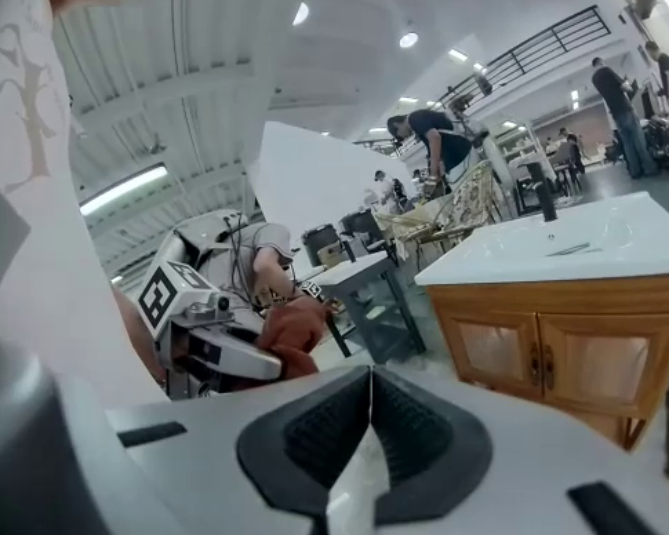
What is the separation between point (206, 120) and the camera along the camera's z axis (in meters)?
1.996

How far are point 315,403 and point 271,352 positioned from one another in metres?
0.154

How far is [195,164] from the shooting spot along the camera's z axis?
2.760 m

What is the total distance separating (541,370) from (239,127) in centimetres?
326.7

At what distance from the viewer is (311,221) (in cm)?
355.9

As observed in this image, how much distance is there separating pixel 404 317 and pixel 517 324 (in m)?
1.047

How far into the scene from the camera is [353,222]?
346.7cm

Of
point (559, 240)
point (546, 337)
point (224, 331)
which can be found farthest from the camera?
point (559, 240)

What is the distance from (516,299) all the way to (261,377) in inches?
17.41

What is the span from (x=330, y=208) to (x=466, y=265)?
346.7 cm

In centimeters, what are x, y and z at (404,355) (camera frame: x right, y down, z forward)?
(50.0, 64.7, 139.7)

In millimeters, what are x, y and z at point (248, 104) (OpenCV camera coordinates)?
(-989, -1755, 1909)

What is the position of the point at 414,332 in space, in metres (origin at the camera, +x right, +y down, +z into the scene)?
(0.547, 0.461, 1.340)

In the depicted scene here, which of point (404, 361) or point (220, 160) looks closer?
point (404, 361)

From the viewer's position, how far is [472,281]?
15.38 inches

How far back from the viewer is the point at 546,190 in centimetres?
37.3

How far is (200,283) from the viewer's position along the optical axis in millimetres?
245

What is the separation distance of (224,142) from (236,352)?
3.324 metres

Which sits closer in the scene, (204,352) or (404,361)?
(204,352)

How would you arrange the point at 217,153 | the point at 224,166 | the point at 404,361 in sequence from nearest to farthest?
the point at 404,361 → the point at 217,153 → the point at 224,166

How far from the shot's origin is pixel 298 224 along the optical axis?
3.472 metres

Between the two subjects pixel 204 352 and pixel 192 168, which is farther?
pixel 192 168

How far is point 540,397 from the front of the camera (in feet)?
1.012
